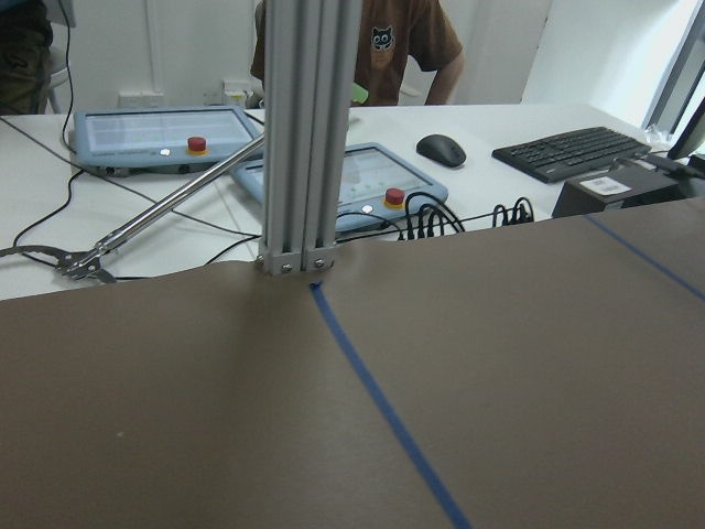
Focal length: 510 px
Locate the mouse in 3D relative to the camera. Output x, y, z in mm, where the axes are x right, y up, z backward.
(166, 227, -979)
